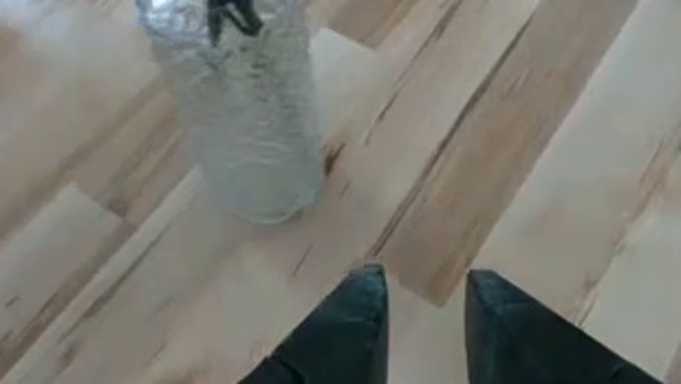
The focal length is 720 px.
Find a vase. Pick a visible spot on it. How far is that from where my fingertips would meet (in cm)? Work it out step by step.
Where the fingertips would meet: at (435, 308), depth: about 11.0 cm
Vase: at (219, 14), depth: about 22.3 cm
Forward = object depth - fingertip depth = 22.3 - 11.0 = 11.3 cm
Right of the fingertips: about -5.7 cm
Down from the fingertips: about -7.2 cm
Distance = sqrt(forward^2 + right^2 + down^2) = sqrt(11.3^2 + (-5.7)^2 + (-7.2)^2) = 14.6 cm
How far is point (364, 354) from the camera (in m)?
0.08
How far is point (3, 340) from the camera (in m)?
0.30
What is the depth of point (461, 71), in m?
0.36
